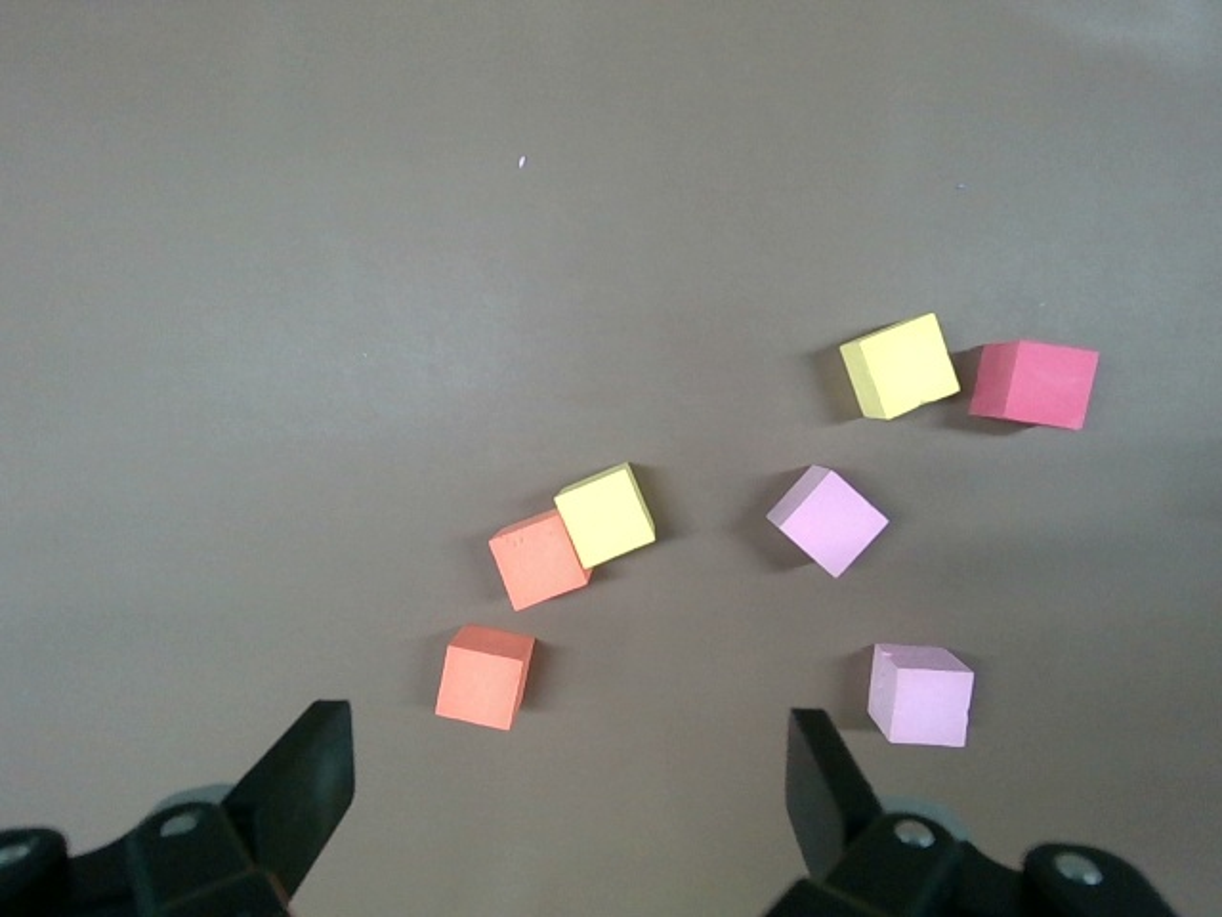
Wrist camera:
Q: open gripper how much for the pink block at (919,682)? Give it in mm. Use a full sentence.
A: In reality, the pink block at (919,682) is 74 millimetres wide.
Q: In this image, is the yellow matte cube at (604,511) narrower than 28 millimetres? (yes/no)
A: no
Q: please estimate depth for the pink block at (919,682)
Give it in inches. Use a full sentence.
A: The depth of the pink block at (919,682) is 22.6 inches.
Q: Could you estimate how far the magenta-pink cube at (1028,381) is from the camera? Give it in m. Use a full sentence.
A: Along the camera's viewing axis, the magenta-pink cube at (1028,381) is 0.550 metres out.
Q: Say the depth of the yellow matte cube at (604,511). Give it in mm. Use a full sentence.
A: From the lens, the yellow matte cube at (604,511) is about 567 millimetres away.
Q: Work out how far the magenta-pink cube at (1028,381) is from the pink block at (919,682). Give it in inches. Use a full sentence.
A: Measured in 3D, the distance from the magenta-pink cube at (1028,381) to the pink block at (919,682) is 9.6 inches.
